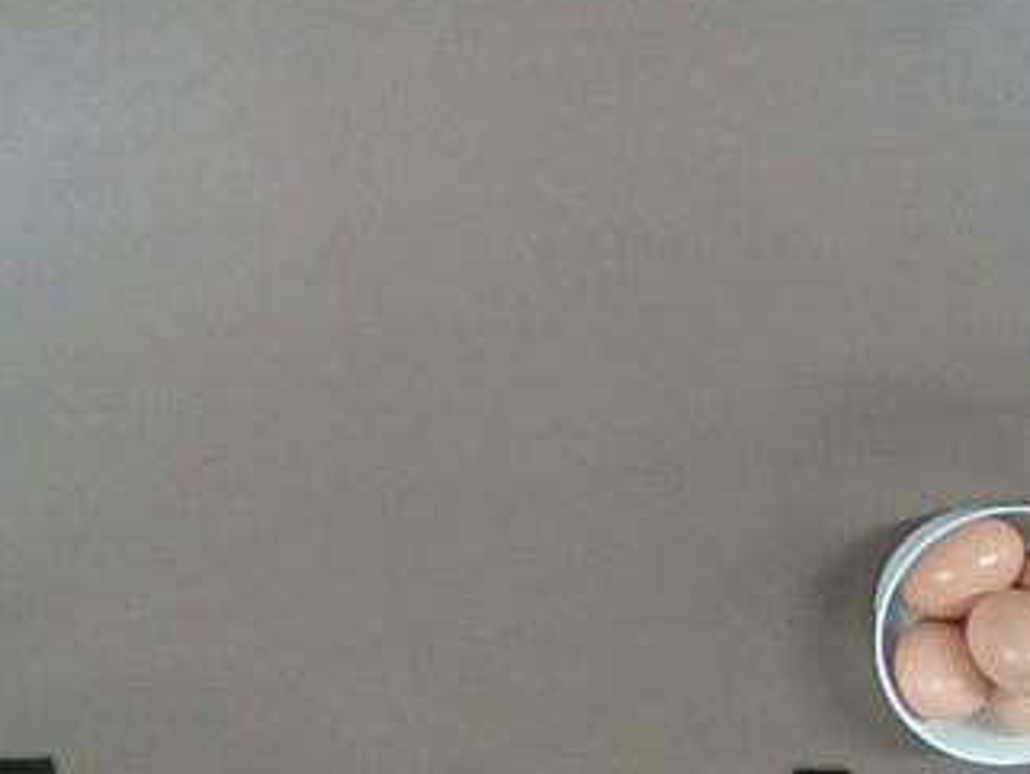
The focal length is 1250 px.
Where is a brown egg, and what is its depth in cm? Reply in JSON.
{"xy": [977, 560], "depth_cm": 54.3}
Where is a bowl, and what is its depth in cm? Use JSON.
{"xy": [983, 740], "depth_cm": 55.0}
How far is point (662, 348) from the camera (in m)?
0.576
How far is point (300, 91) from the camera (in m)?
0.565
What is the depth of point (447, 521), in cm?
58.9
